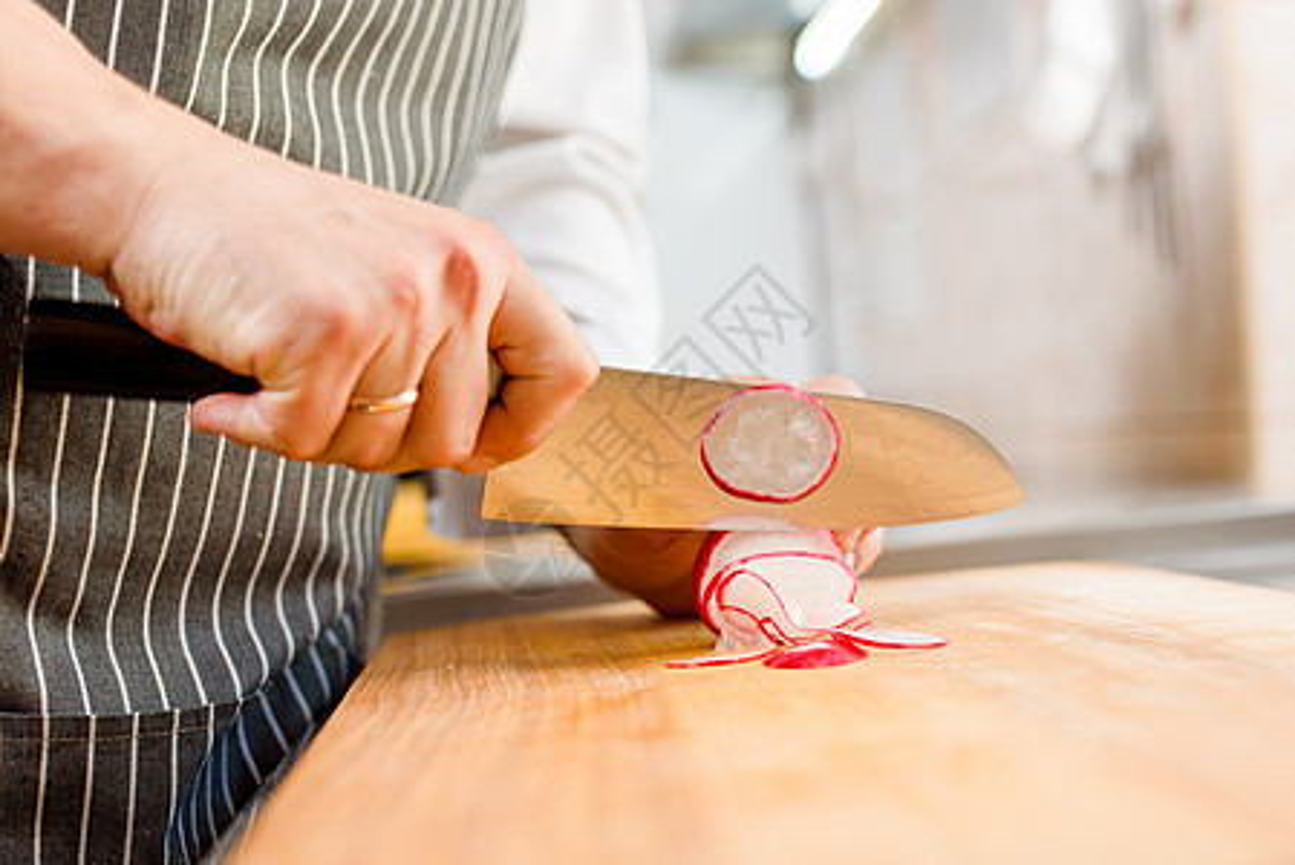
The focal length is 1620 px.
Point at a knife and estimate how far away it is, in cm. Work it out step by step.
Position in the image: (595, 439)
Edges: (24, 353), (1019, 500)
Size in the image = √((1019 - 24)² + (500 - 353)²) = 1006 px
Physical size ≈ 30.3 cm
Distance = focal length · physical size / size in the image = 1620 · 30.3 / 1006 = 48.8 cm
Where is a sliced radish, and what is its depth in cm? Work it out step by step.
Position in the image: (785, 595)
Edges: (708, 598), (852, 595)
Size in the image = √((852 - 708)² + (598 - 595)²) = 144 px
Physical size ≈ 4.2 cm
Distance = focal length · physical size / size in the image = 1620 · 4.2 / 144 = 47.2 cm
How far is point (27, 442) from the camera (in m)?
0.433
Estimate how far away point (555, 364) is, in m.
0.405
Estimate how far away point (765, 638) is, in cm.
46.9
